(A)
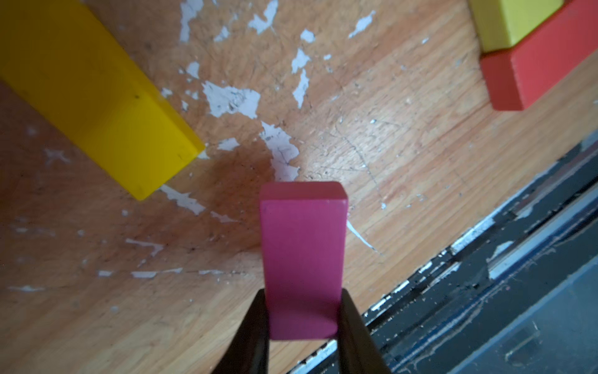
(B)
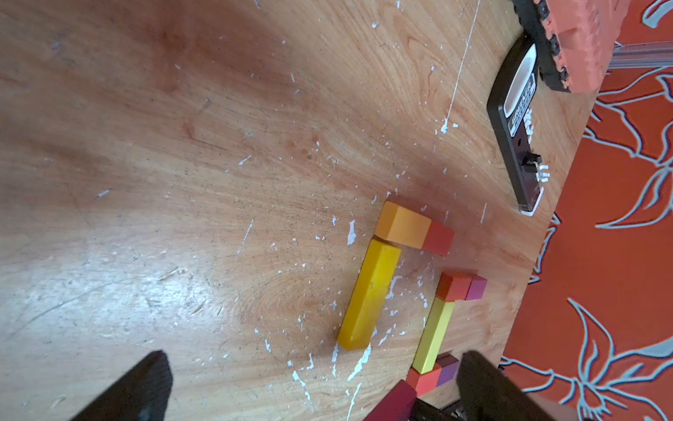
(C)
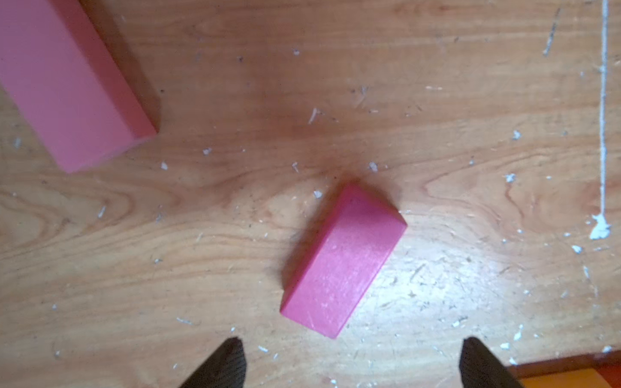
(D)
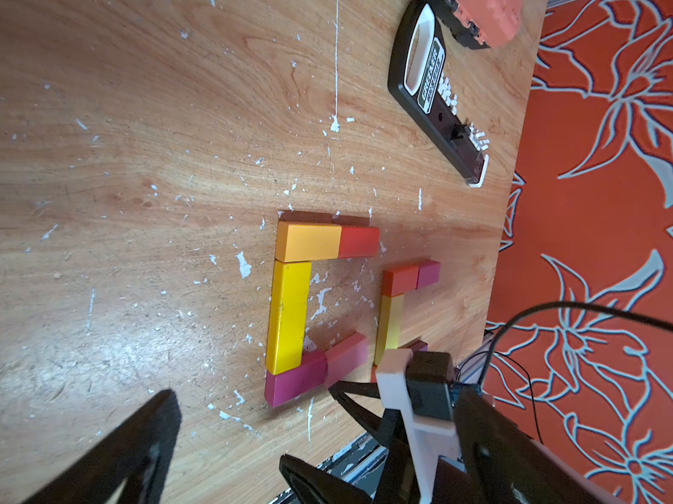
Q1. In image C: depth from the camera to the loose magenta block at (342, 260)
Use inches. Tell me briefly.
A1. Estimated at 4.7 inches.

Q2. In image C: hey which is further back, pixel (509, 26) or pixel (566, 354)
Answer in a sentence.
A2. That would be pixel (566, 354).

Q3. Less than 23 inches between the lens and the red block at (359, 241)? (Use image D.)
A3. yes

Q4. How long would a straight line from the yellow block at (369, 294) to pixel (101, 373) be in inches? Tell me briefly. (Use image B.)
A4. Approximately 7.2 inches.

